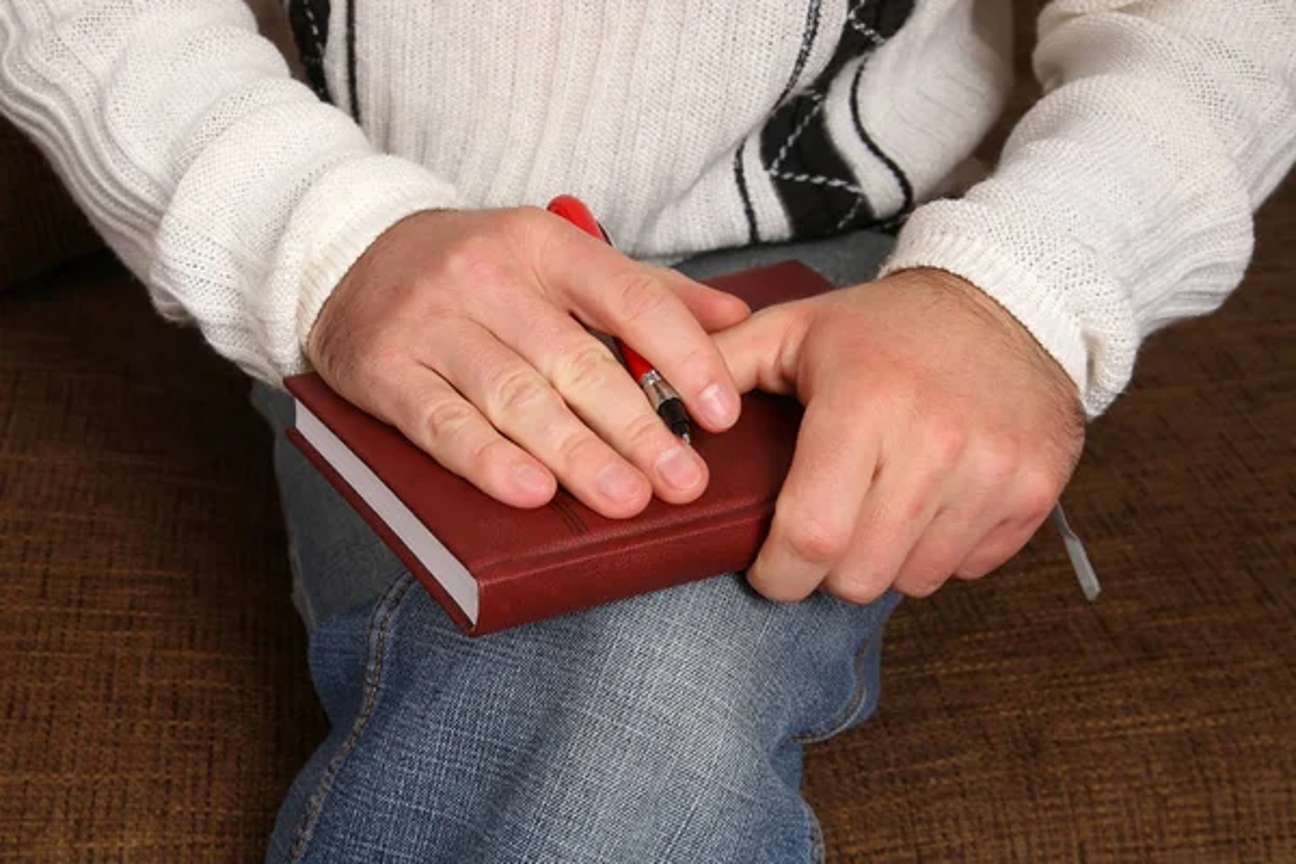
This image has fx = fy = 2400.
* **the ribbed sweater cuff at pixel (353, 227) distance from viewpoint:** 0.925 m
